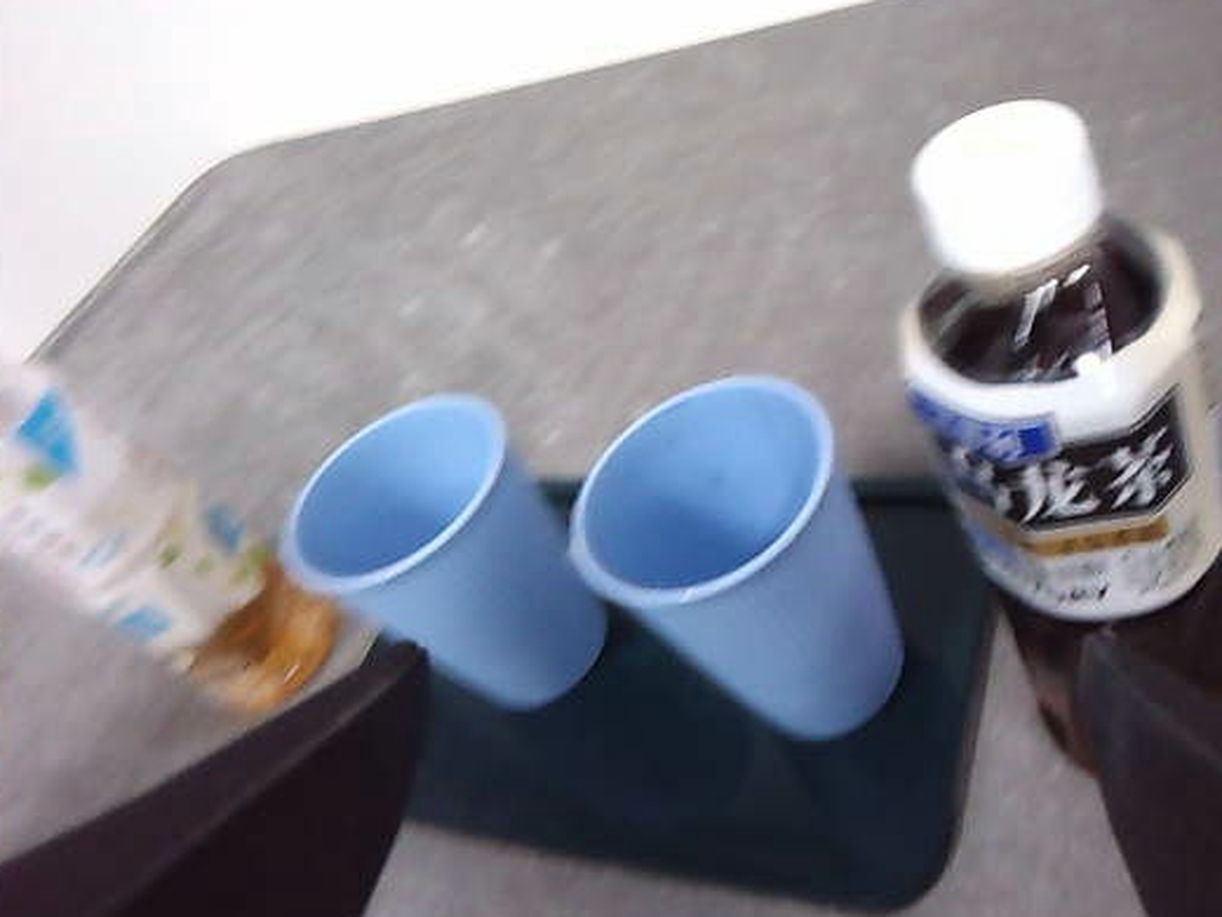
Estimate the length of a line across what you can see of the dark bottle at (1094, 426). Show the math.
True size: about 5.4 cm
Edge pixels: (941, 451), (1213, 407)
Apparent size = sqrt((1213 - 941)^2 + (451 - 407)^2) = 276 px
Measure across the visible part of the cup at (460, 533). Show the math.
True size: about 12.1 cm
Edge pixels: (332, 455), (604, 622)
Apparent size = sqrt((604 - 332)^2 + (622 - 455)^2) = 319 px
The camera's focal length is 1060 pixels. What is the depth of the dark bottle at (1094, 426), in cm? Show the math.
Depth = focal length * true size / apparent size = 1060 * 5.4 / 276 = 20.7 cm
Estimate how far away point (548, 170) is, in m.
0.73
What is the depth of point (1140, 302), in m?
0.20
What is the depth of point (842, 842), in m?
0.33
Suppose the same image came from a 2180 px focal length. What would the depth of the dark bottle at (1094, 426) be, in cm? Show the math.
Depth = focal length * true size / apparent size = 2180 * 5.4 / 276 = 42.7 cm
